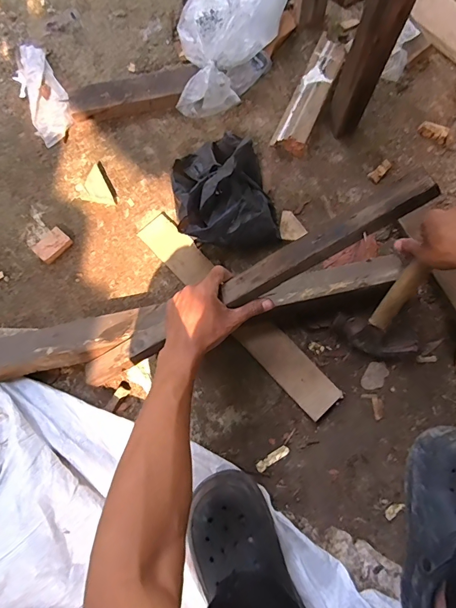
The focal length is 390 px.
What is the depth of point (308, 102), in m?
0.722
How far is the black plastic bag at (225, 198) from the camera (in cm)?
65.0
